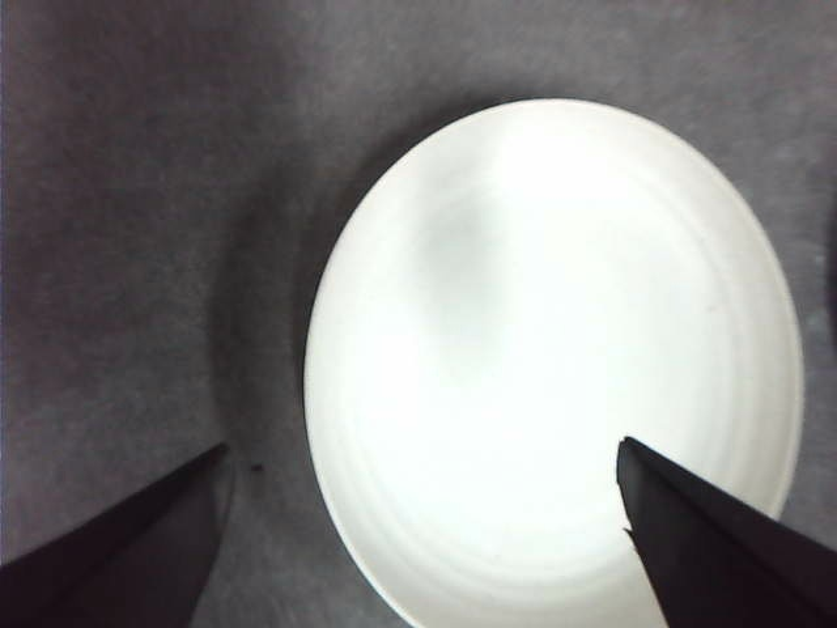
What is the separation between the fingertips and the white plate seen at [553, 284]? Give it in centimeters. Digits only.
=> 13.3
